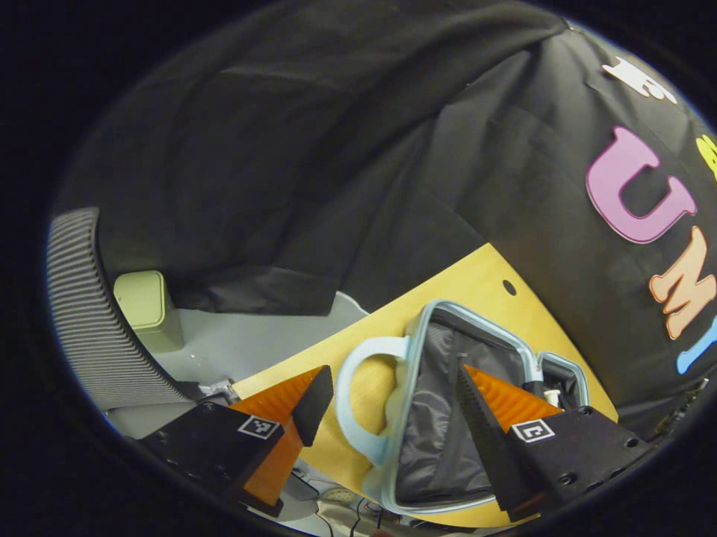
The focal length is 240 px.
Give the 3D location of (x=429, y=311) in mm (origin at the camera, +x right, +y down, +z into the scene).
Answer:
(77, 54, 250)

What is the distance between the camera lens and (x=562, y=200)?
1.416ft

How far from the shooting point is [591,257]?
40.8 cm

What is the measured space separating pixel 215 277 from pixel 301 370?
0.585 m

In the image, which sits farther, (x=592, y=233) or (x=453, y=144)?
(x=453, y=144)

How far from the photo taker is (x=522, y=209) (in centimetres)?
53.2

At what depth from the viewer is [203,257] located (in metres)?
0.552

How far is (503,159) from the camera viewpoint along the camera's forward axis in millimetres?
511

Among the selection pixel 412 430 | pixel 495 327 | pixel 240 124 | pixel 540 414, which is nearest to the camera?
pixel 540 414

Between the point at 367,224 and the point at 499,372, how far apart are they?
63.8 centimetres

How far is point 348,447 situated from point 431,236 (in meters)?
0.729

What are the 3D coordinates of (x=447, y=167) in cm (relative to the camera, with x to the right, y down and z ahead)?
(25.2, -34.9, 62.2)

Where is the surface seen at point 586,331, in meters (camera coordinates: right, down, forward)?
(0.680, 0.220, 0.451)

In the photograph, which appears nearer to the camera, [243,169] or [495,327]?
[495,327]

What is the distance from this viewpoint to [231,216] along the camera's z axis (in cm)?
50.3

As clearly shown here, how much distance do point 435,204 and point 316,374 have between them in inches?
27.89

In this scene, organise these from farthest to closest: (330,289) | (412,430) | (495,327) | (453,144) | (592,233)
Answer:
(330,289) > (453,144) > (592,233) > (495,327) > (412,430)

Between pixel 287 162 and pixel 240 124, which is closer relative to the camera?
pixel 240 124

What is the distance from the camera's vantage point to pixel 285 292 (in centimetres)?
83.1

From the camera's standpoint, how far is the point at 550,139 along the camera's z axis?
15.10 inches

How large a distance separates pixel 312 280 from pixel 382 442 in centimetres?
73.0

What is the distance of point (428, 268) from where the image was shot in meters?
0.835

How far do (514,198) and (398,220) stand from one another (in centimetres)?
39.5
